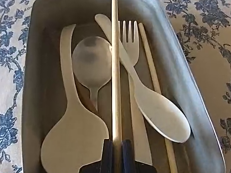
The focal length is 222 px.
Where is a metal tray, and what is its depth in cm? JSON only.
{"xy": [32, 62], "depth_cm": 16.6}
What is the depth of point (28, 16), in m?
0.259
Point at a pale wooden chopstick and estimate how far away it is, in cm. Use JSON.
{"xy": [115, 62], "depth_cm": 15.7}
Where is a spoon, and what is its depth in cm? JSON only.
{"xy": [91, 62], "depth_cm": 20.1}
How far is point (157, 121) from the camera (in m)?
0.164
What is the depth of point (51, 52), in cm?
22.5
